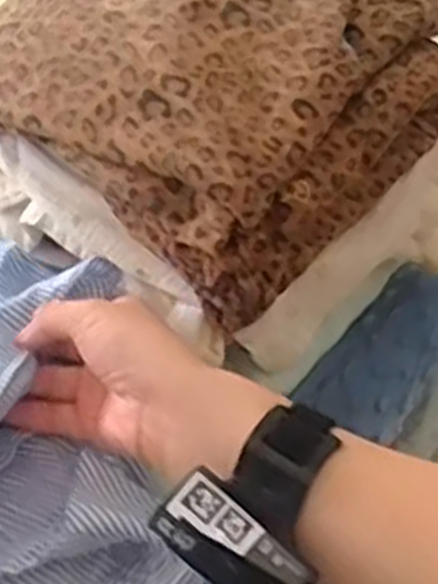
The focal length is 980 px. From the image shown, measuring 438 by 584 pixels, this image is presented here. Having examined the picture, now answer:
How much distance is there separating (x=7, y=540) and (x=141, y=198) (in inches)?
7.69

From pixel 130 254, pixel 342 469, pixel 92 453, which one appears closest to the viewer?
pixel 342 469

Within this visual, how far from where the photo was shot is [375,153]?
59.8 cm

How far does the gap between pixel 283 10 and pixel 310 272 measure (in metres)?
0.166

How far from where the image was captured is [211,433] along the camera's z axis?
0.468 meters

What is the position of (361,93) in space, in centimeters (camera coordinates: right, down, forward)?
(8.8, -12.2, 59.9)

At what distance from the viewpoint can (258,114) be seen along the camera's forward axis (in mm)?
563

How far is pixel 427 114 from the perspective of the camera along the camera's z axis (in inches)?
25.57

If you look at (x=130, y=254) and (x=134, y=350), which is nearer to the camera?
(x=134, y=350)

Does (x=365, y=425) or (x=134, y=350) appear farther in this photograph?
(x=365, y=425)

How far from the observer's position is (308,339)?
629 mm

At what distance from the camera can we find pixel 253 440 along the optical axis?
458 mm

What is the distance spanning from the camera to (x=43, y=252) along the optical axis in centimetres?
67.5

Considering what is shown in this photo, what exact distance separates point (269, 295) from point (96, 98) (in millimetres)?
155

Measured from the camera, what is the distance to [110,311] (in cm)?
49.9

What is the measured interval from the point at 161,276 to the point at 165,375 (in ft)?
0.454

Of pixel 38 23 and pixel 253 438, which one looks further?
pixel 38 23

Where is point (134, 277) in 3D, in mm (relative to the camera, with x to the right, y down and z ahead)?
(-53, -9, 612)

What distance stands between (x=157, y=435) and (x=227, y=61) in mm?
233

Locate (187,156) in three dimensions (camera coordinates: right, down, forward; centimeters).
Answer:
(-1.8, -7.6, 54.3)

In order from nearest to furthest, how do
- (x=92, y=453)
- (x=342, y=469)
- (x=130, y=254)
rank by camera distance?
1. (x=342, y=469)
2. (x=92, y=453)
3. (x=130, y=254)

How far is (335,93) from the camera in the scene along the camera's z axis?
0.572m

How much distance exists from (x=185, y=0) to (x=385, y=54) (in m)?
0.132
